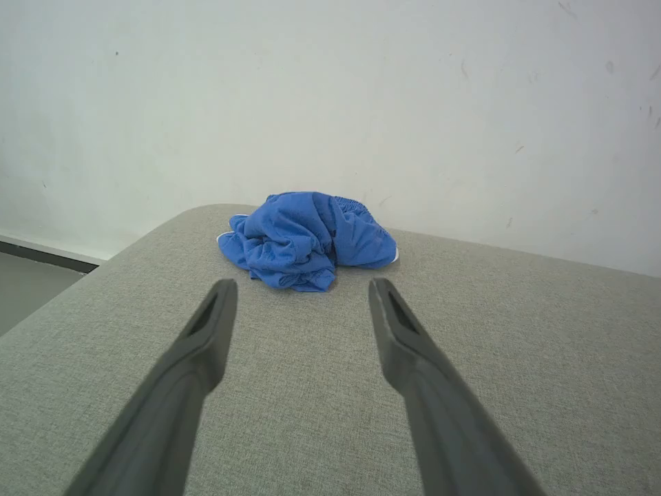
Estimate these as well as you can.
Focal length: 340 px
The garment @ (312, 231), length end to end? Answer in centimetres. 20.8
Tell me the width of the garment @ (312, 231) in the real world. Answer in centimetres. 9.9
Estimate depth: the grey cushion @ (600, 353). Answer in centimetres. 28.8
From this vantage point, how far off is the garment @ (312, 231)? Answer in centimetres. 33.2
